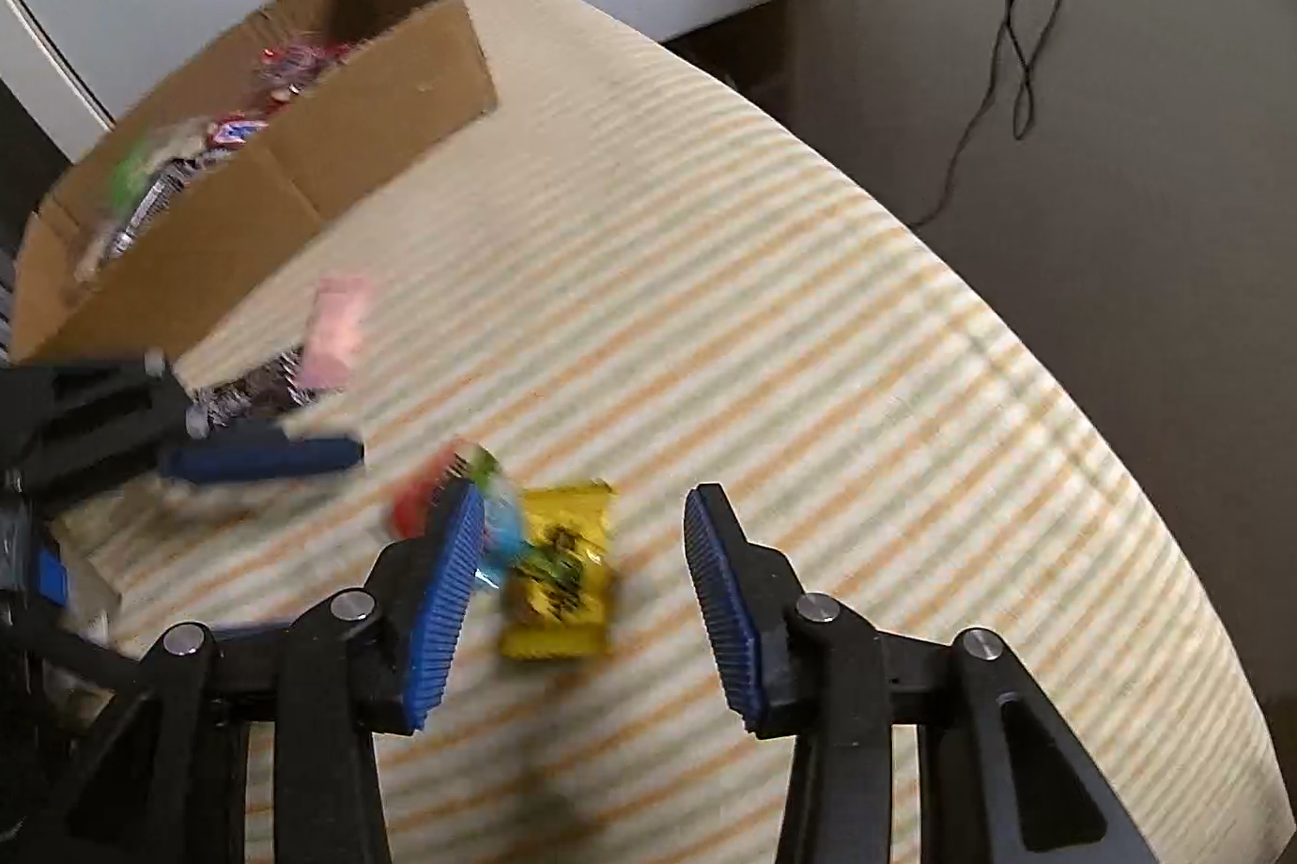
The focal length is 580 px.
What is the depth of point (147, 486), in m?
0.18
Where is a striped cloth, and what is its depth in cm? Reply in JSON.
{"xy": [629, 284], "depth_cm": 18.2}
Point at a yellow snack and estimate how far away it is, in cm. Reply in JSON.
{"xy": [562, 577], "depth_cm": 13.2}
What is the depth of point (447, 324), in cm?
19.2
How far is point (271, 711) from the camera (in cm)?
6.0
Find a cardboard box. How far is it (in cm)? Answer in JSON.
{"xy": [421, 81], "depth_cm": 21.3}
